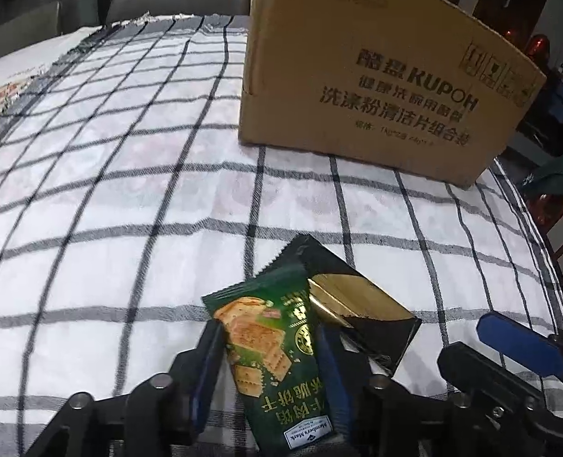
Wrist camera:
Prompt: Q: distance between the surface at (149, 139) and the surface at (88, 94)?
(A) 14 mm (B) 67 mm (C) 31 mm (D) 147 mm
Response: (D)

Prompt: Out of the surface at (149, 139) and the surface at (346, 329), which is closer in?
(A) the surface at (346, 329) (B) the surface at (149, 139)
Response: (A)

Prompt: the surface at (88, 94) or the surface at (213, 187) nearer to camera
(A) the surface at (88, 94) (B) the surface at (213, 187)
Response: (B)

Prompt: How far does the surface at (272, 106) lie from the point of view of this shot?
(A) 185 mm (B) 86 mm
Response: (A)

Prompt: Is it more than 320 mm from the camera to the surface at (451, 127)?
(A) No (B) Yes
Response: (A)

